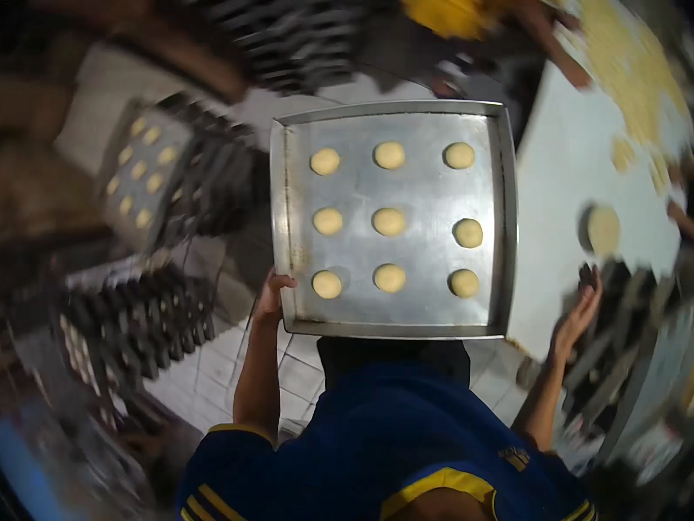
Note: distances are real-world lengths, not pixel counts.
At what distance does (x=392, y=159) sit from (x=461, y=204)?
6.21 inches

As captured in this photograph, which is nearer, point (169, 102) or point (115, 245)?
point (169, 102)

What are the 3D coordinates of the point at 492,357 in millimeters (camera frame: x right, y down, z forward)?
(913, 607, 1443)

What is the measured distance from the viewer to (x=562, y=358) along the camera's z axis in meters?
0.348

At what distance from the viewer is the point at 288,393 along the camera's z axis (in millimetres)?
1660

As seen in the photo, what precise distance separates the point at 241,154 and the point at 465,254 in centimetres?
97.6

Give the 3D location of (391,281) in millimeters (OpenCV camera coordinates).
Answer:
(85, 41, 514)

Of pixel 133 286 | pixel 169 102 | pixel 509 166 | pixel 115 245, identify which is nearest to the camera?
pixel 509 166

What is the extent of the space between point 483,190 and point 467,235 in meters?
0.100

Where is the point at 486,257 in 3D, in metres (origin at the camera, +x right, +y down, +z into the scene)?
(0.276, -0.006, 0.486)

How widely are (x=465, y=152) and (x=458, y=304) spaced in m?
0.304

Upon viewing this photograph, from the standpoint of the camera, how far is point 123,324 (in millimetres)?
893

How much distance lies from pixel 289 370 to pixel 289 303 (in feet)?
4.083

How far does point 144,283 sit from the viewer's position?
3.994ft

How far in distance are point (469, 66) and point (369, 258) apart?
4.306 ft

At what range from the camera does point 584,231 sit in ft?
1.765

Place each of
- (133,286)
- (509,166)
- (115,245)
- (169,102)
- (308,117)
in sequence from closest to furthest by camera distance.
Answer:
(509,166) < (308,117) < (169,102) < (115,245) < (133,286)

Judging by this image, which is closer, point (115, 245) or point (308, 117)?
point (308, 117)

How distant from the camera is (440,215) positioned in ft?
1.620

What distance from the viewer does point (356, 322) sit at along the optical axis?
576 mm

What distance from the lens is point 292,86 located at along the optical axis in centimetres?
112.7

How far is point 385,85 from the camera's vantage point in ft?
3.995

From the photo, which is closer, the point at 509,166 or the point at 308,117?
the point at 509,166
